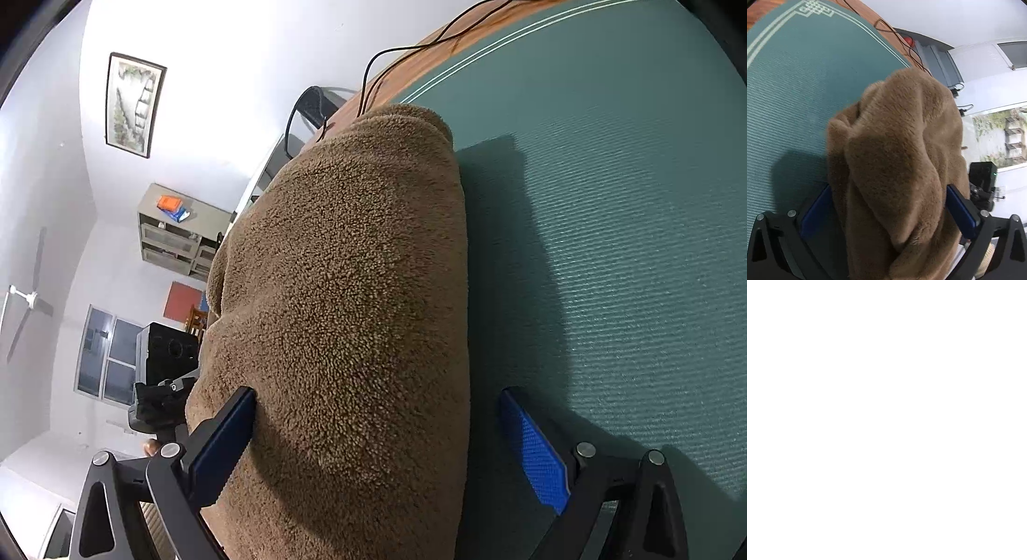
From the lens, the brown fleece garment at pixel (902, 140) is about 7.1 cm away.
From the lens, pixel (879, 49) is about 22.5 cm away.
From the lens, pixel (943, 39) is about 146.8 cm away.
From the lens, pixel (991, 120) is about 117.5 cm away.
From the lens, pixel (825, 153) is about 10.8 cm away.
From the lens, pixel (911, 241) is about 7.0 cm away.
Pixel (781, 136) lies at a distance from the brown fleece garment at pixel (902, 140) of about 9.0 cm.
